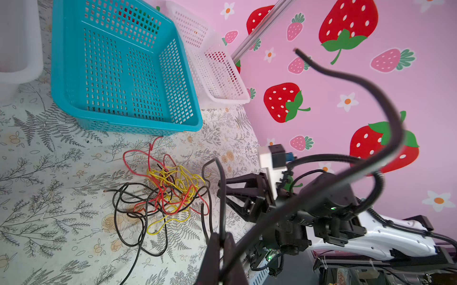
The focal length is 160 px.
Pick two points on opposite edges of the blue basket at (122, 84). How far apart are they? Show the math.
Actual size ≈ 27.8 cm
Edge pixels: (52, 67), (189, 67)
Apparent size = 189 - 52 = 137 px
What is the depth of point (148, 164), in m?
0.38
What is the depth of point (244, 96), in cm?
65.6
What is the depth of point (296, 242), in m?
0.43
